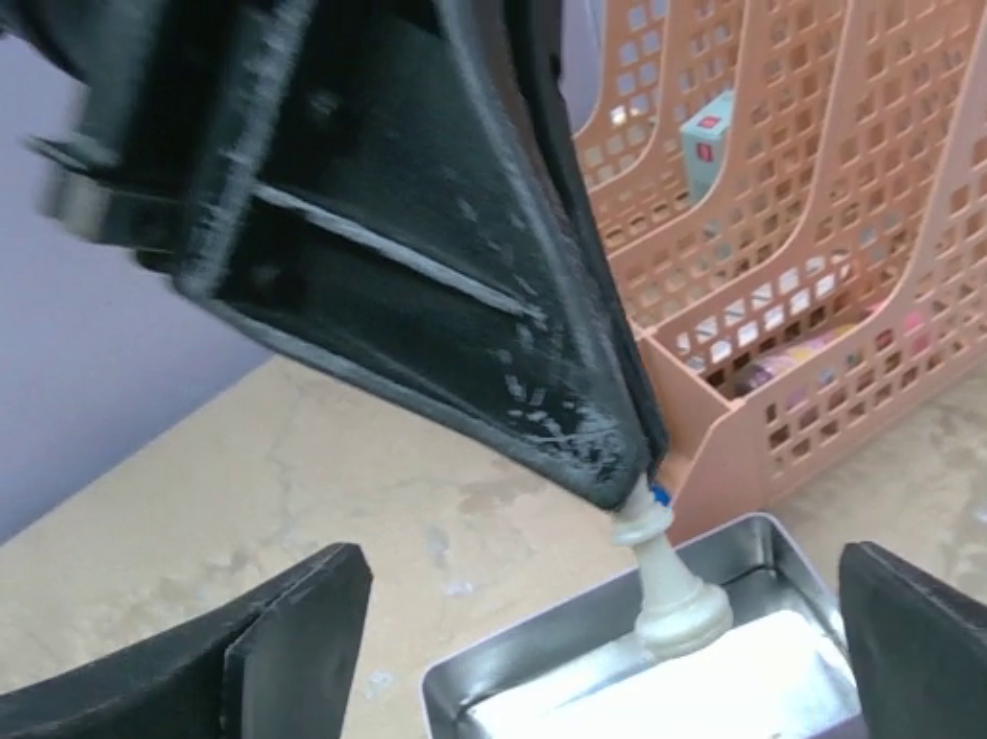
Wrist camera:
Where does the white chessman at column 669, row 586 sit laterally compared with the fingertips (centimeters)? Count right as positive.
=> +1.3
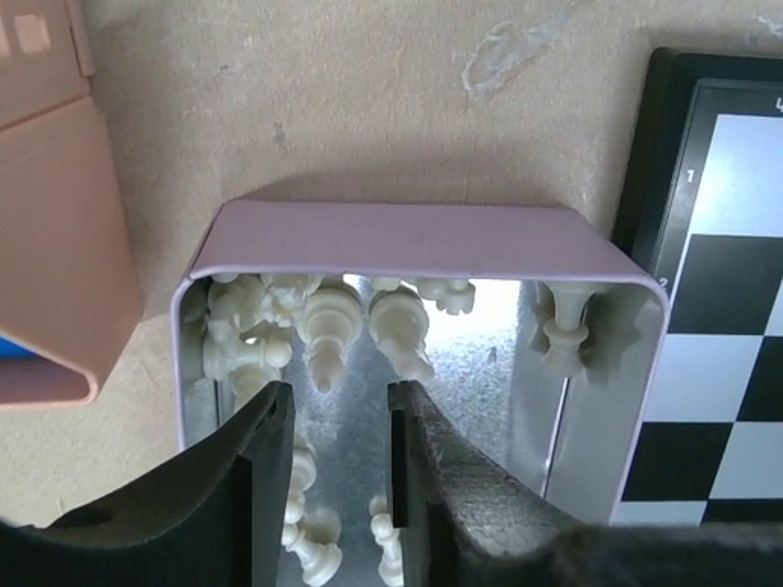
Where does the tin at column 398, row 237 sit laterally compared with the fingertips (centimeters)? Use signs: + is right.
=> +1.1
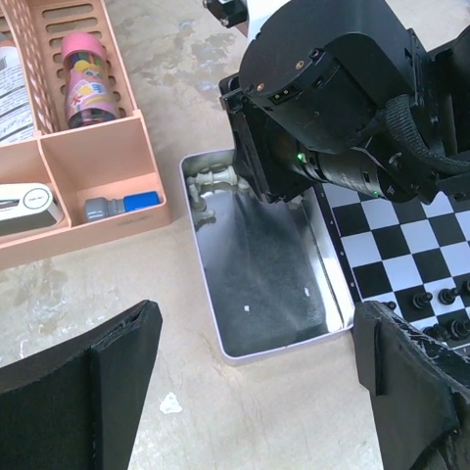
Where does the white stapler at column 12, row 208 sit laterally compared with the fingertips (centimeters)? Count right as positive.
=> -21.8
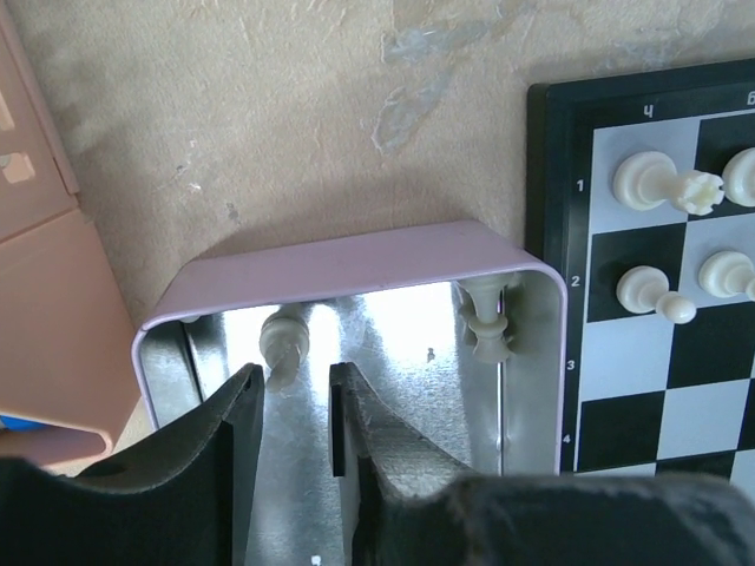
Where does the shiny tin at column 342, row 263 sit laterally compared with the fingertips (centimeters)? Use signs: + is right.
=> +1.2
